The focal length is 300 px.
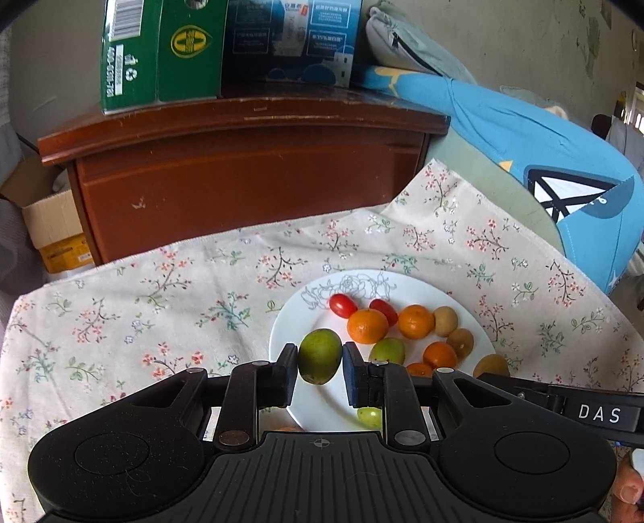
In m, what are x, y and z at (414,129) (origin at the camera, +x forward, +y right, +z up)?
(0.344, 0.119, 0.193)

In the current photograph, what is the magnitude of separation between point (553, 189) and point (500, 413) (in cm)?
31.6

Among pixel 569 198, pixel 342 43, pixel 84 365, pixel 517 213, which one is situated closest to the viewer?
pixel 84 365

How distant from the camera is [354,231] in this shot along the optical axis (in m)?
0.39

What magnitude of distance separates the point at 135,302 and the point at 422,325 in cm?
27.1

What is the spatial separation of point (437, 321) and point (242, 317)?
17.8 centimetres

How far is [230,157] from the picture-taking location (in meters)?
0.28

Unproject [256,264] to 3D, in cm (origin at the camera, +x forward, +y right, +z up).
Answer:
(31.1, -7.0, 1.4)

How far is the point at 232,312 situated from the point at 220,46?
0.806ft

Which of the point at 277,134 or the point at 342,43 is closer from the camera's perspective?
the point at 277,134

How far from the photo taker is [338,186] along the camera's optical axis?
1.230 ft

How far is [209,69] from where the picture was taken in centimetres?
20.3

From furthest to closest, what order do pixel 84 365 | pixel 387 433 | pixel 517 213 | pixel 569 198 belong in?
pixel 517 213 > pixel 569 198 > pixel 84 365 > pixel 387 433

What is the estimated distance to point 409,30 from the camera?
350mm

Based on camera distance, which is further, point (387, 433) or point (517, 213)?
point (517, 213)

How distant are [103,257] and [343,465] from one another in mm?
347

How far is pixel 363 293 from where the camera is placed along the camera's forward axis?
0.973 ft

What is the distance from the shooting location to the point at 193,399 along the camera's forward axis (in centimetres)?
7.7

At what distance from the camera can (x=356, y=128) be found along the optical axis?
32.3 cm

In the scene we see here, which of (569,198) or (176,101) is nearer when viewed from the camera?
(176,101)

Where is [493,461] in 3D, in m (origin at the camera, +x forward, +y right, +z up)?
(0.047, 0.036, -0.039)

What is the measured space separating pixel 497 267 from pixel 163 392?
1.251 ft

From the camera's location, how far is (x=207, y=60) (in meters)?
0.20
